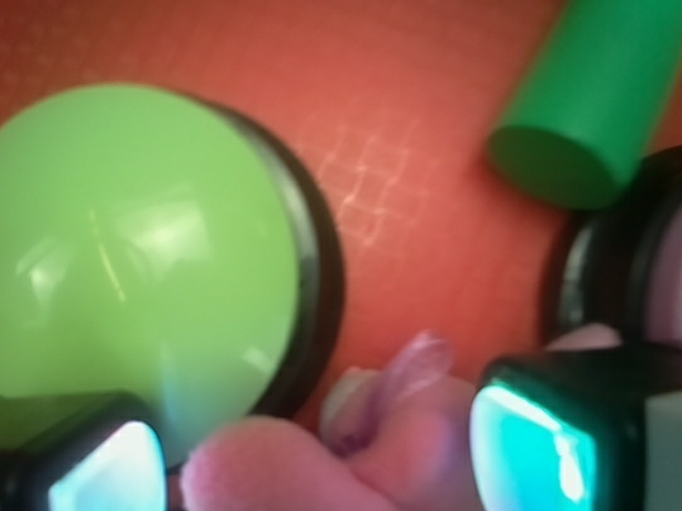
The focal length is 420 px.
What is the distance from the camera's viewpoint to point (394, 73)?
11.0 cm

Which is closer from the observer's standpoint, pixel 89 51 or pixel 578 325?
pixel 578 325

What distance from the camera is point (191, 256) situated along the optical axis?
6.8 centimetres

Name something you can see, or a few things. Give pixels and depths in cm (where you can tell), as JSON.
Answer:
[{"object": "green cylinder", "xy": [602, 82], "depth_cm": 8.0}, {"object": "pig", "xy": [357, 467]}]

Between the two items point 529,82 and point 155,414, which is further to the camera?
point 529,82

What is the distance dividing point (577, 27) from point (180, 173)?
8.6 centimetres

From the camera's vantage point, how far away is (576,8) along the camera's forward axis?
89 mm

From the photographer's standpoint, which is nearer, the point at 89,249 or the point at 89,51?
the point at 89,249

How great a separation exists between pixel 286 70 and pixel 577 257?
0.277ft

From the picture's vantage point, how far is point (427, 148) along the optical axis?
4.22 inches

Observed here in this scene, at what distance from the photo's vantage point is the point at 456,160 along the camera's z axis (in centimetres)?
10.7

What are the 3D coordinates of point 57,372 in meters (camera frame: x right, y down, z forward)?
(-0.048, 0.020, 0.066)

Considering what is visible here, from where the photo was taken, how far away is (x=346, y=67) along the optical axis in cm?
11.1

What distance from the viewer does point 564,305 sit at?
0.088 m

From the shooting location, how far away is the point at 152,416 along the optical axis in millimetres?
65

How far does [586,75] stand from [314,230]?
2.43 inches

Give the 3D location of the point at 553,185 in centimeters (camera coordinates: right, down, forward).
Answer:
(4.7, -1.6, 9.3)

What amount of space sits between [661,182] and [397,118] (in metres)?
0.060
